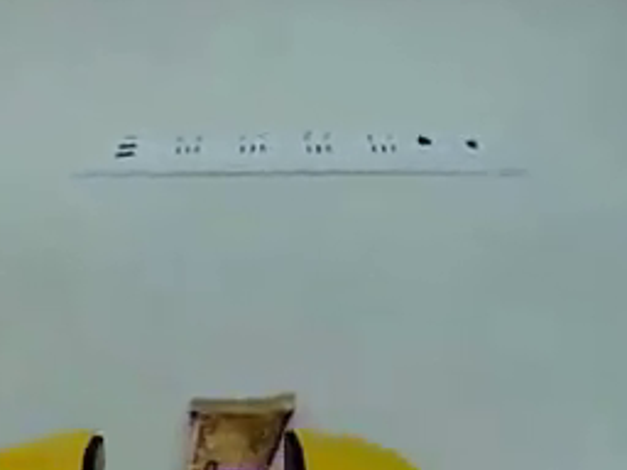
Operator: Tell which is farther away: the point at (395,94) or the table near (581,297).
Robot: the point at (395,94)
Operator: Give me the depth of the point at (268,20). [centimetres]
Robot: roughly 51.0 centimetres
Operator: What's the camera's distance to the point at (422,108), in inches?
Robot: roughly 14.7 inches
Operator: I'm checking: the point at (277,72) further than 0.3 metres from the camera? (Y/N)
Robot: Y
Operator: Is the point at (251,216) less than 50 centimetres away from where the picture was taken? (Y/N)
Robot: Y
